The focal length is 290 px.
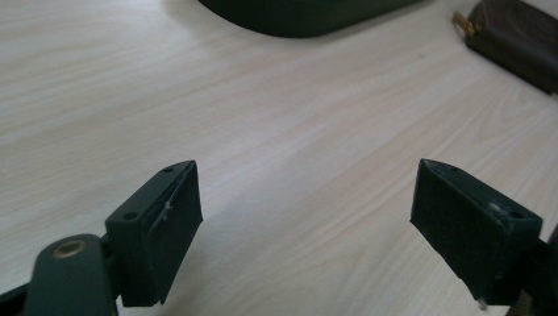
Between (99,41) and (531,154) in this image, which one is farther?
(531,154)

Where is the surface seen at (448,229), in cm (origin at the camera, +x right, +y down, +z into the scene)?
(4.8, 2.0, 8.0)

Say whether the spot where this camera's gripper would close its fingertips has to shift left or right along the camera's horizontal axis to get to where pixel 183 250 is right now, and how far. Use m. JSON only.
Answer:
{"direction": "left", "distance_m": 0.038}

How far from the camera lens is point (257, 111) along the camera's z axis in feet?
0.538

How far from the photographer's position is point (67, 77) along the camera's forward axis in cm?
14.3

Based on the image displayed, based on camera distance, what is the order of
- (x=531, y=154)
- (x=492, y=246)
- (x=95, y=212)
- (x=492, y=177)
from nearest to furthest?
(x=492, y=246)
(x=95, y=212)
(x=492, y=177)
(x=531, y=154)

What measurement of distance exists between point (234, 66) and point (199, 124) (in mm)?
49

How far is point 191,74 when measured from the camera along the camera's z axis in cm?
16.4

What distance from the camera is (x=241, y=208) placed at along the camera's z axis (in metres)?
0.135

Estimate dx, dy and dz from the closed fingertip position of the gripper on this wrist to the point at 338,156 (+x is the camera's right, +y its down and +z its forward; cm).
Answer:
(2.5, -0.7, 5.2)

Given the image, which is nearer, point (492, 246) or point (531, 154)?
point (492, 246)

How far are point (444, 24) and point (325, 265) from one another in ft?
0.875

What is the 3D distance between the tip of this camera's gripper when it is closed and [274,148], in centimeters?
4.6

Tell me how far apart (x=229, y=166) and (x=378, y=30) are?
0.180m

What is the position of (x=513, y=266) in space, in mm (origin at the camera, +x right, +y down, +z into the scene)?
(53, 25, 64)

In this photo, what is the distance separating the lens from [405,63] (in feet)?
0.739

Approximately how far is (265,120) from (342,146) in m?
0.048

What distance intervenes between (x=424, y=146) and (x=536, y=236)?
0.133 metres

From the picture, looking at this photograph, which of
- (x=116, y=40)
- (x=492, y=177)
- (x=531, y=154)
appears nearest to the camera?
(x=116, y=40)

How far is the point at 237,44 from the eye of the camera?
0.607ft

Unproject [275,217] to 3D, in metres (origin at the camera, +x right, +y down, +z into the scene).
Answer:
(-0.001, 0.029, 0.137)

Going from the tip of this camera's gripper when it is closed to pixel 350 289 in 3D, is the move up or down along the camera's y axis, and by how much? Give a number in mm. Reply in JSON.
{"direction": "down", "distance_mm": 54}

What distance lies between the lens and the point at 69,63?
146 mm

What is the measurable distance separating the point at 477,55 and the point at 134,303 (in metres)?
0.320

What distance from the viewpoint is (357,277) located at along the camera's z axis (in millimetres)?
134

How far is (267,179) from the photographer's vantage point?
0.477 feet

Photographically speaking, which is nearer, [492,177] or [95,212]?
[95,212]
